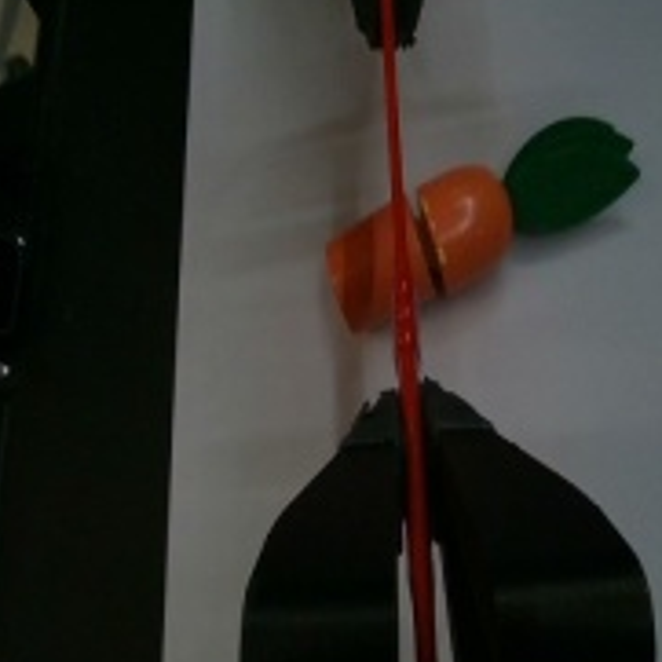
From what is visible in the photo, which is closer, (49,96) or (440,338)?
(440,338)

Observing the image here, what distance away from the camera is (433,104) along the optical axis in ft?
0.95

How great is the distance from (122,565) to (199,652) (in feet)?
0.16

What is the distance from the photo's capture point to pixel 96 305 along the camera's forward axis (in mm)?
312

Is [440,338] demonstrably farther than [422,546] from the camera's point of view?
Yes

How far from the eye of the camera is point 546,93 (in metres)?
0.27

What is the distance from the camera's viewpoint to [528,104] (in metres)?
0.28

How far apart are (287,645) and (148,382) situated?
235 mm

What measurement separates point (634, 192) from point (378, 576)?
229 mm

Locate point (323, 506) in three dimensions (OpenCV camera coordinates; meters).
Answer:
(-0.001, 0.021, 0.092)

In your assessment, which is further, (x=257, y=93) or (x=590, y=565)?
(x=257, y=93)

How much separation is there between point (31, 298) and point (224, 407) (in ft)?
0.43

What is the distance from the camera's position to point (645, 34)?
269 mm

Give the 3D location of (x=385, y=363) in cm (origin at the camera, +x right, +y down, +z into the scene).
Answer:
(2.5, 1.1, 25.8)

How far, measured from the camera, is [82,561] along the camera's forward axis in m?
0.27

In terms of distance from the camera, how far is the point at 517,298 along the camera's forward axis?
250 mm

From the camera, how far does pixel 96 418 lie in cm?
29.2

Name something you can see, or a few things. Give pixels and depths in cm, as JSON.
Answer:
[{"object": "white board", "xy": [429, 38], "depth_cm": 30.2}, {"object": "carrot", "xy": [429, 239], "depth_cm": 23.4}]
